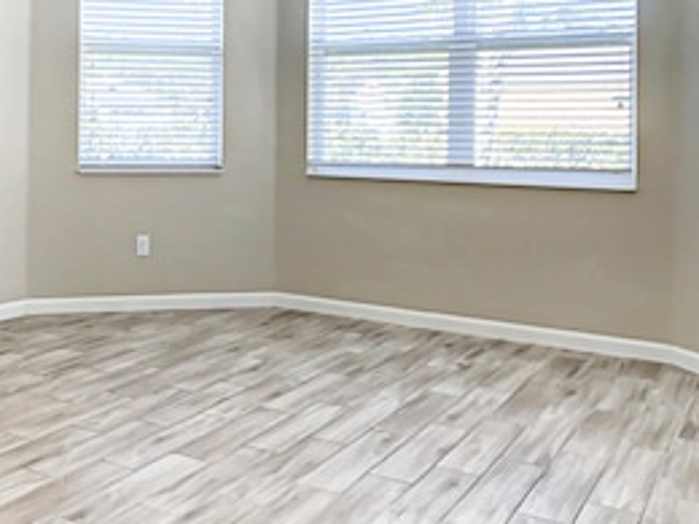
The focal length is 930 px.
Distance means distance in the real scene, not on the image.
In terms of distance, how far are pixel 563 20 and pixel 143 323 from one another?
2698 mm

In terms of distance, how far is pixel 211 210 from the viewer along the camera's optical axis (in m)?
5.43

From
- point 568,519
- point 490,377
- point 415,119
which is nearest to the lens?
point 568,519

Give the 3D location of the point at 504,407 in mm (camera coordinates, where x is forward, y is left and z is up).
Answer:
(3934, -586, -561)

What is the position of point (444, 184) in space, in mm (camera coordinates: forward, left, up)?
(5125, -491, 430)

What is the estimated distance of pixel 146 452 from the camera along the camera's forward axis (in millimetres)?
3131

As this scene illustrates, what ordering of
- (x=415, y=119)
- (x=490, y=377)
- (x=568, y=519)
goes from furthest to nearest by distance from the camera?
1. (x=415, y=119)
2. (x=490, y=377)
3. (x=568, y=519)

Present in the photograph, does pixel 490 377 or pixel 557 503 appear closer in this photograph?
pixel 557 503

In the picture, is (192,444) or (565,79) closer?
(192,444)

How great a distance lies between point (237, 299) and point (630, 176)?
88.9 inches

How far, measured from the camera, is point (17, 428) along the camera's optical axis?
129 inches

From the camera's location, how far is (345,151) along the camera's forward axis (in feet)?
17.6

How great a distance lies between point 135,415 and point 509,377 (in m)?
1.73

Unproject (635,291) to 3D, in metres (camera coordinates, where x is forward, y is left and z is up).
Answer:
(4.82, -1.34, -0.12)

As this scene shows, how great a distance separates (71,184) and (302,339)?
159 cm

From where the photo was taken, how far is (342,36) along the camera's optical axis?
5297 mm

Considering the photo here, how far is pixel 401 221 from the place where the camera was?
5265 millimetres

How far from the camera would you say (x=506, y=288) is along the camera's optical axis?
16.6 ft

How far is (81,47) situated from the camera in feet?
16.6

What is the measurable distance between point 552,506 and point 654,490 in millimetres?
389

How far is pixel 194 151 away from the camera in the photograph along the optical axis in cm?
537

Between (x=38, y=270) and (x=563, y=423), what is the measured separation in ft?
9.68

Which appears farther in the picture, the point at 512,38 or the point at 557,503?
the point at 512,38
